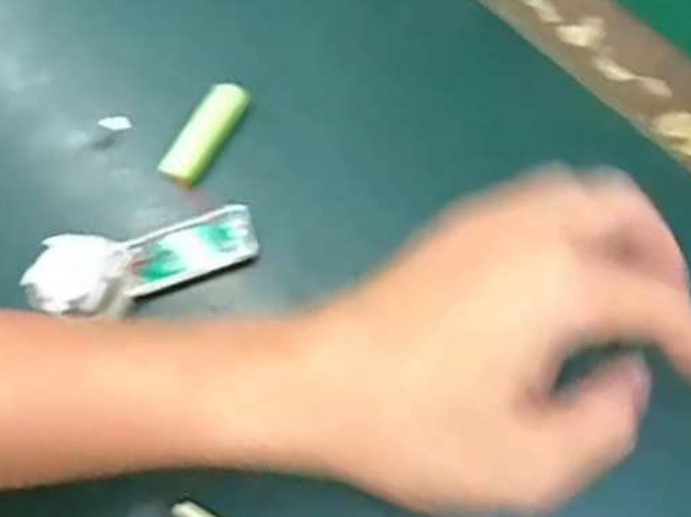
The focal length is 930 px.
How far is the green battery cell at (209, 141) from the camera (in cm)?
42.5
